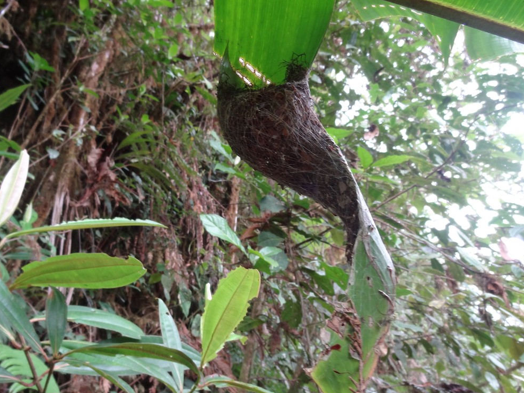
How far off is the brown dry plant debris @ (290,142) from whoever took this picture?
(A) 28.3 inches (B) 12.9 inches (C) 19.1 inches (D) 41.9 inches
(B) 12.9 inches
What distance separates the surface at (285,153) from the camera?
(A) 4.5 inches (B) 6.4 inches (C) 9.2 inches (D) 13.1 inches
(D) 13.1 inches
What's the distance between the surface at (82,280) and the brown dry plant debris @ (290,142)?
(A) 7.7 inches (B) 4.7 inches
(A) 7.7 inches
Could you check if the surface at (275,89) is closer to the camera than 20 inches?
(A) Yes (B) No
(A) Yes
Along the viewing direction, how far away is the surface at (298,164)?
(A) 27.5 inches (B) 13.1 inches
(B) 13.1 inches
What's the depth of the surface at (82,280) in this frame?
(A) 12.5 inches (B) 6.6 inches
(A) 12.5 inches
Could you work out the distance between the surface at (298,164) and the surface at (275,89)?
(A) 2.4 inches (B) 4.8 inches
(A) 2.4 inches
